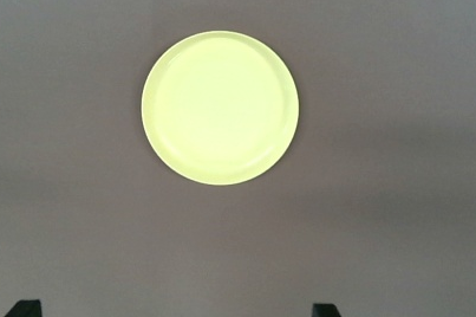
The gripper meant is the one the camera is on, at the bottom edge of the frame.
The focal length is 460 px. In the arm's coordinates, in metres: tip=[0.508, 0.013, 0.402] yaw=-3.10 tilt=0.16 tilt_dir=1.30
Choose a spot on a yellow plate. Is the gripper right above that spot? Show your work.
Yellow plate: at (221, 98)
Where the gripper would land: (216, 107)
Gap right in the picture ≈ 0.006 m
Gap up in the picture ≈ 0.011 m
Picture right, in the arm's axes = (cos(yaw), sin(yaw)) = (cos(-3.10), sin(-3.10)) = (-0.999, -0.042)
Picture up, in the arm's axes = (-sin(yaw), cos(yaw)) = (0.042, -0.999)
Move = gap right · picture right + gap up · picture up = 0.006 · (-0.999, -0.042) + 0.011 · (0.042, -0.999) = (-0.006, -0.011) m
Goal = tip + move = (0.508, 0.013) + (-0.006, -0.011) = (0.502, 0.002) m
Distance to move = √((-0.006)² + (-0.011)²) = 0.013 m
Lined up (within 0.02 m)? 0.013 < 0.02, so yes
